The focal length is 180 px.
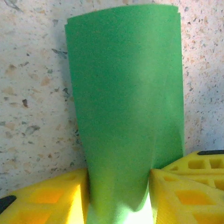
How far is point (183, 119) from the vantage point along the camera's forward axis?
123mm

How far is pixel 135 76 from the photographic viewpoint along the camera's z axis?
69mm

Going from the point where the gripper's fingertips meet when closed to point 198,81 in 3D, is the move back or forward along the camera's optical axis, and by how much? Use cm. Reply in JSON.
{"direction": "forward", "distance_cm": 3.3}

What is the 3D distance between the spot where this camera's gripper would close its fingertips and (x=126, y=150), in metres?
0.02

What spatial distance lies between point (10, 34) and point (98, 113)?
4.5cm

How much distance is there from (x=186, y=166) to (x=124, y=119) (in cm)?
6.8

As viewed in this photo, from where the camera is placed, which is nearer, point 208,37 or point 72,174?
point 72,174

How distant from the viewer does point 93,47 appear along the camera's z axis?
6.6cm

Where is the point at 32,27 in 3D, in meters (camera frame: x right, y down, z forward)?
(-0.032, -0.034, 0.073)

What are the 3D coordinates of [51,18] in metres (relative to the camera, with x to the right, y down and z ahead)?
(-0.025, -0.039, 0.075)

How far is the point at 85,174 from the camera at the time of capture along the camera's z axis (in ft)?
0.27

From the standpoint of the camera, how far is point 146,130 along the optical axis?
0.261 feet

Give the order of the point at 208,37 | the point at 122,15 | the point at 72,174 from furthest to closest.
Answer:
the point at 208,37 > the point at 72,174 > the point at 122,15

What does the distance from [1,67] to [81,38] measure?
0.108ft

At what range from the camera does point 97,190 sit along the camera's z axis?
3.50 inches

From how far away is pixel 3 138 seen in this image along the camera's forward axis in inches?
2.99

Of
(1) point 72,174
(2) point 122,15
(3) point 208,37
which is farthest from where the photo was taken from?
(3) point 208,37

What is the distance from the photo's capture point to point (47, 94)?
8.1 cm

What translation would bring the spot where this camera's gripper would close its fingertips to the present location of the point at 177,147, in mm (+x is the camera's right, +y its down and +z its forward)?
(42, -10, 31)

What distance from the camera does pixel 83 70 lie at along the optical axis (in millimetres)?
72

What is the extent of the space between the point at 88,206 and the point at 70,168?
0.02 metres

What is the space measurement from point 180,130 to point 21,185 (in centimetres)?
9.9

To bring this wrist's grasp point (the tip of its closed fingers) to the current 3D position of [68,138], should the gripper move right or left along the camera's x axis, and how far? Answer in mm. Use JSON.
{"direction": "left", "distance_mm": 25}

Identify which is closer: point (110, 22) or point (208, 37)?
point (110, 22)

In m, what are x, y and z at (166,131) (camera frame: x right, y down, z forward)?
(0.035, 0.013, 0.115)

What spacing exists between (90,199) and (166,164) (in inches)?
2.23
